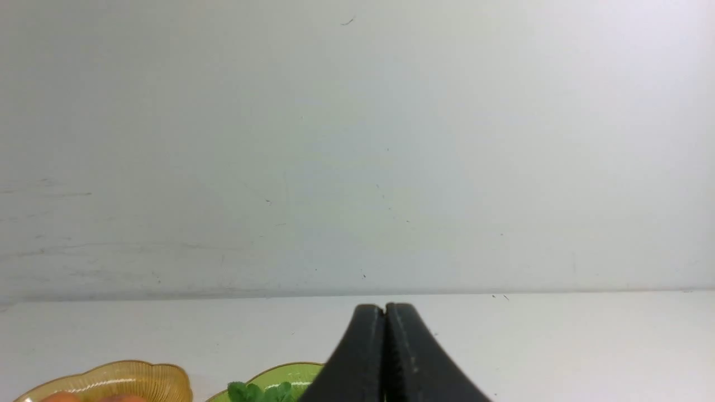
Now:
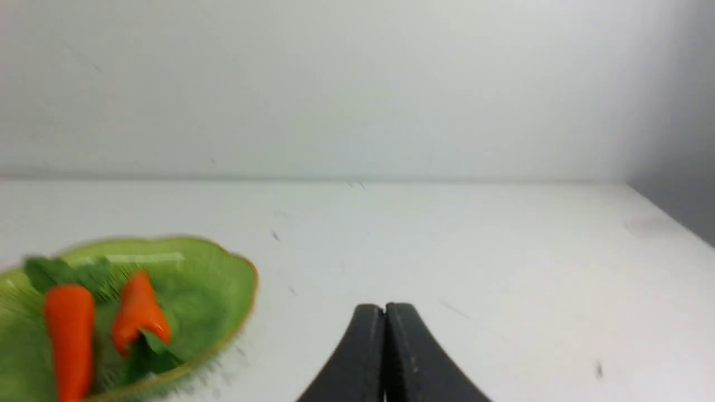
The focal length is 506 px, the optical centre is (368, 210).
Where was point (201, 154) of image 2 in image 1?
[348, 269]
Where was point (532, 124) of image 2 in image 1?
[677, 225]
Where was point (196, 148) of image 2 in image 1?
[345, 263]
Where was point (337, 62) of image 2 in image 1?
[467, 182]
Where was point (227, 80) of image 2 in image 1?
[369, 204]
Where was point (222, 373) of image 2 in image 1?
out of view
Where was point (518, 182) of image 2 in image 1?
[669, 285]
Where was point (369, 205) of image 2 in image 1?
[507, 315]
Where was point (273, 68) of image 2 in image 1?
[409, 192]
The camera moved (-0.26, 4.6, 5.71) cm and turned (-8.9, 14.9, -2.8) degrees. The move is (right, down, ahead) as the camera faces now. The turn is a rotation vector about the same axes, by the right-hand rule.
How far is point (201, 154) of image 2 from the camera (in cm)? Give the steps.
Match in image 1: (348, 269)
Lens distortion: small
With the camera's turn undone = (348, 269) rotated by (8.9, -14.9, 2.8) degrees = (211, 186)
Shift in y = 186 - 154 = 32 px
Pixels from centre = 186 - 210 = -24 px
Depth = (focal length * move down - pixels from centre * move ahead) / shift = (506 * 4.6 - (-24) * 5.71) / 32 = (2327.6 - (-137.04)) / 32 = 2464.64 / 32 = 77.0 cm
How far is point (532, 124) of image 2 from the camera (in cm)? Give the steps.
Match in image 1: (677, 225)
Lens distortion: small
With the camera's turn undone = (677, 225) rotated by (8.9, -14.9, 2.8) degrees = (520, 159)
Shift in y = 159 - 124 = 35 px
Pixels from centre = 159 - 210 = -51 px
Depth = (focal length * move down - pixels from centre * move ahead) / shift = (506 * 4.6 - (-51) * 5.71) / 35 = (2327.6 - (-291.21)) / 35 = 2618.81 / 35 = 74.8 cm
